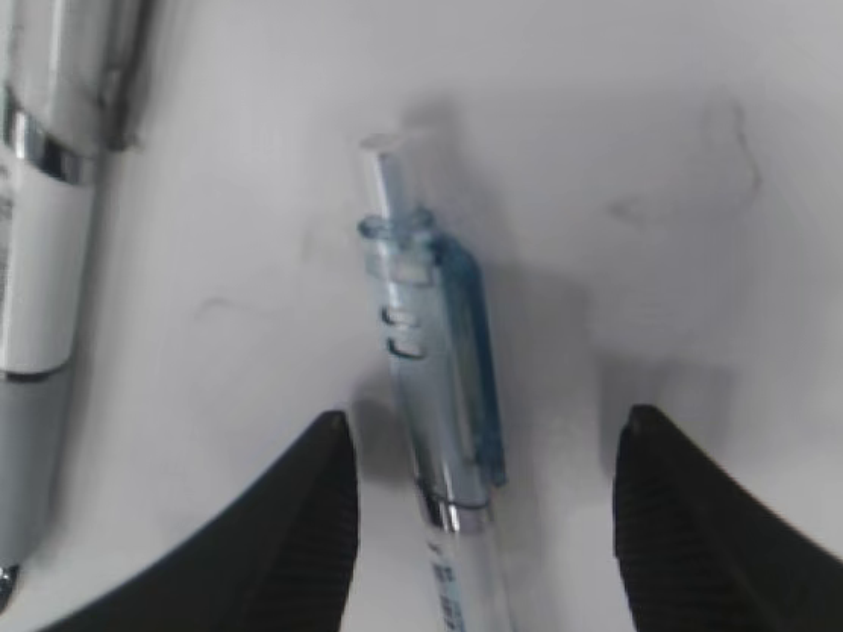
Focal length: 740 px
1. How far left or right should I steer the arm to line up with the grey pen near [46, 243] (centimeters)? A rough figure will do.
Left 6 cm.
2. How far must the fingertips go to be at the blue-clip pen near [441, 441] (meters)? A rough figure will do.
Approx. 0.01 m.
